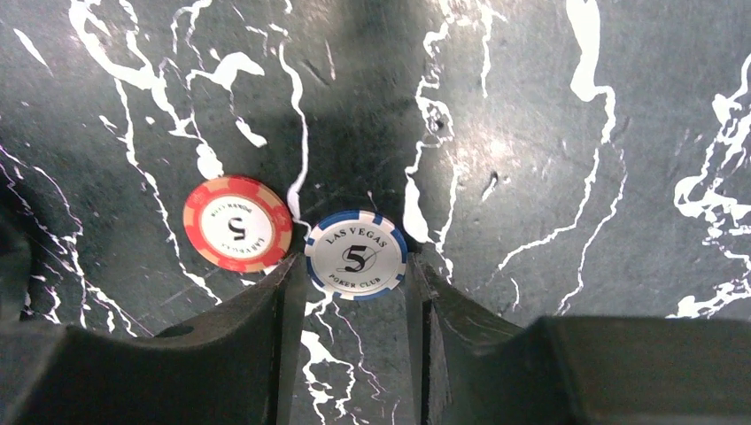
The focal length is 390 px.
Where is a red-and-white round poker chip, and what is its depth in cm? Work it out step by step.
Pixel: (236, 212)
Edge pixels: (183, 210), (291, 236)
Span in the image = √((291 - 183)² + (236 - 210)²) = 111 px
Actual span ≈ 4.0 cm
Distance from the camera = focal length · actual span / span in the image = 390 · 4.0 / 111 = 14.1 cm
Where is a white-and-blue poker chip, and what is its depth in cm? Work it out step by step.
Pixel: (355, 247)
Edge pixels: (306, 255), (406, 255)
Span in the image = 406 - 306 = 100 px
Actual span ≈ 3.8 cm
Distance from the camera = focal length · actual span / span in the image = 390 · 3.8 / 100 = 14.8 cm
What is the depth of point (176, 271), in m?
0.154
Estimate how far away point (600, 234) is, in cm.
14.5
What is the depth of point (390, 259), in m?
0.147
